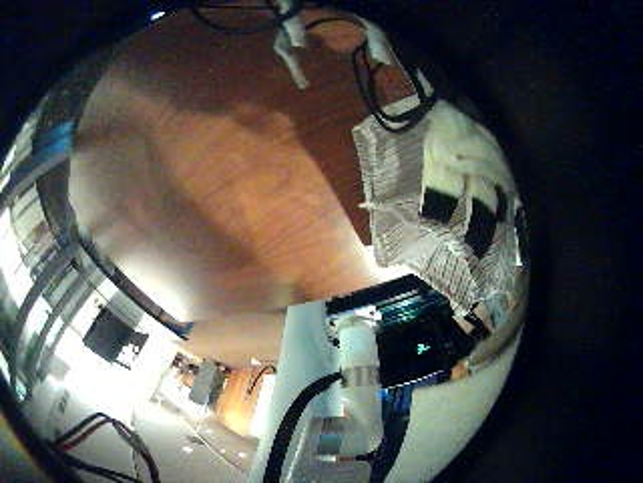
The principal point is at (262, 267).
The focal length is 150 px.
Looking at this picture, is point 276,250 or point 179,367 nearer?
point 276,250

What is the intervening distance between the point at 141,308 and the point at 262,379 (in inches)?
180.06

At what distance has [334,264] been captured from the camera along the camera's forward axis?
0.19 m

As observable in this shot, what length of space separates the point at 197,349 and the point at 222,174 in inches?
209.49

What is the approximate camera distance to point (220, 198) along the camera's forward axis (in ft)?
0.55

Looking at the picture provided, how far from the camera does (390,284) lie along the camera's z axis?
29.3 centimetres

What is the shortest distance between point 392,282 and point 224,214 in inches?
15.60

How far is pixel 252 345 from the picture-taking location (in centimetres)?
262.8

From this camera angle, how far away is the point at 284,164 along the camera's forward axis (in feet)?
0.42

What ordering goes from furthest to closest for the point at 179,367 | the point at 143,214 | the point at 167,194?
the point at 179,367 → the point at 143,214 → the point at 167,194

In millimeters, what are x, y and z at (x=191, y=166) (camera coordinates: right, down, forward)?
(-82, -120, 146)

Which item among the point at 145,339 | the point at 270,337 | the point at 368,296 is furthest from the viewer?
the point at 145,339

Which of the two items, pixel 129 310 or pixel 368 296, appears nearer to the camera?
pixel 368 296

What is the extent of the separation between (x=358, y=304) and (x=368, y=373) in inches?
6.28

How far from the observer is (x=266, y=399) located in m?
3.36

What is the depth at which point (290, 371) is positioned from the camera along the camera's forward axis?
81.8cm

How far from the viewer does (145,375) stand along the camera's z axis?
153.13 inches

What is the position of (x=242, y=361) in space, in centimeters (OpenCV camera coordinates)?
(-55.3, 263.2, 380.8)

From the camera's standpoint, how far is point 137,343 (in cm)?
426.7

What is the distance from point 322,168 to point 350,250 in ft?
0.34

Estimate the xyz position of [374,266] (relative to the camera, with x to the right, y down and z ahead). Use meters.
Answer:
(0.156, -0.002, 0.177)

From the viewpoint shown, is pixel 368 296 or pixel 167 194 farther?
pixel 368 296

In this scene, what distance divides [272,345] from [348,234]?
2.62 metres
